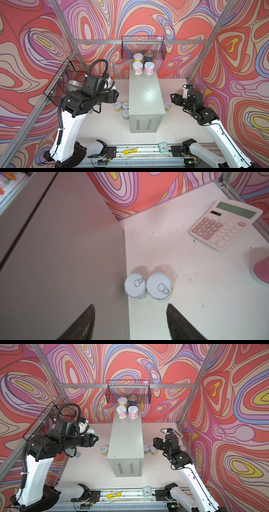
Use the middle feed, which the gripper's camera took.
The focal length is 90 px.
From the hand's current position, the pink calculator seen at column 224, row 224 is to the right.
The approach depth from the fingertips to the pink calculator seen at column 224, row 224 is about 26 cm.
